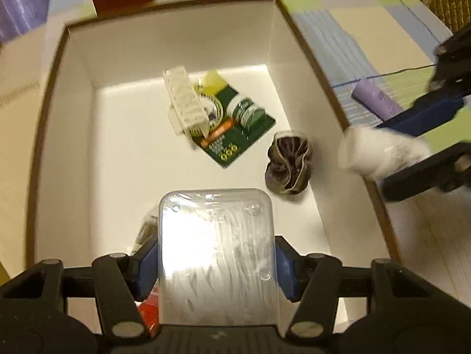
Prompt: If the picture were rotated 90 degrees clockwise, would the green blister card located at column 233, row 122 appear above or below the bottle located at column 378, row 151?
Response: Above.

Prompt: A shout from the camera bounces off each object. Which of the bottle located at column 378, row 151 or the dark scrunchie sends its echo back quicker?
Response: The bottle.

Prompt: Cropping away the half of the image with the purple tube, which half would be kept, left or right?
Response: Left.

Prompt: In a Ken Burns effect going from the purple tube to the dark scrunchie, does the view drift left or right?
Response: Left.

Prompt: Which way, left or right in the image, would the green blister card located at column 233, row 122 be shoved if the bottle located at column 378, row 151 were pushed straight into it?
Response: Left.

